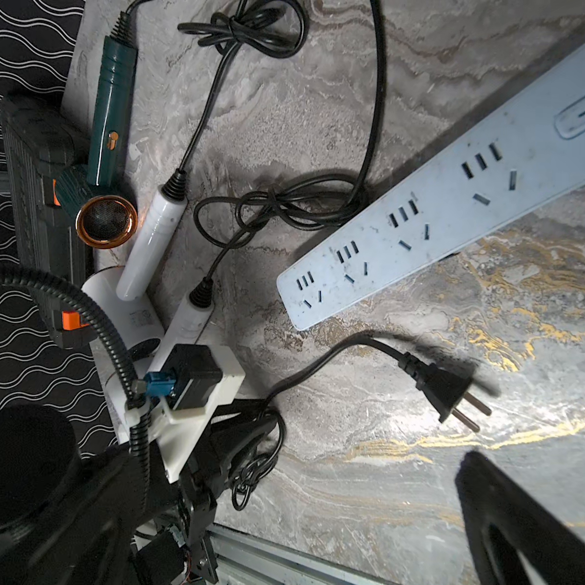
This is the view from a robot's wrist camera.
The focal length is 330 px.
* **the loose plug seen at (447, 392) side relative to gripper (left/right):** right
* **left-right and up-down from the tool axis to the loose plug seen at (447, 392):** 9 centimetres right, 5 centimetres down
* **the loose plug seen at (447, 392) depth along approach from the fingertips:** 9 centimetres
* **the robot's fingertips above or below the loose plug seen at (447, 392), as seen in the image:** below
